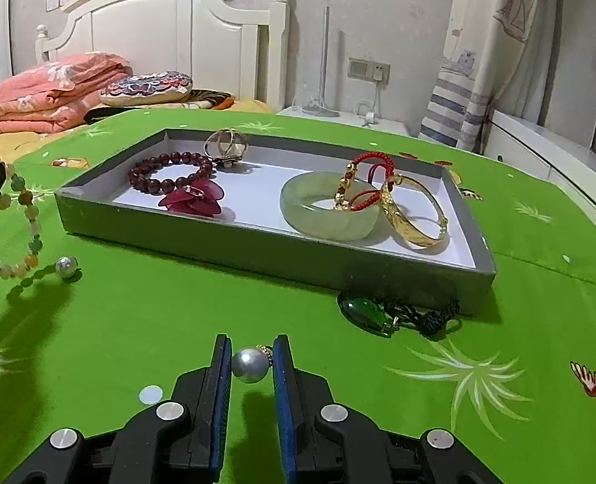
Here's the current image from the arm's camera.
What's the depth to point (69, 104)? In cm, please. 111.6 centimeters
I'd like to know which is nearer the camera: point (65, 199) or point (209, 483). Point (209, 483)
Between point (518, 263) and point (69, 104), what's the distance? In cm, please. 153.7 centimeters
Work out how far point (525, 316) is from the camera's viewpoint. In cm, please. 18.9 centimeters
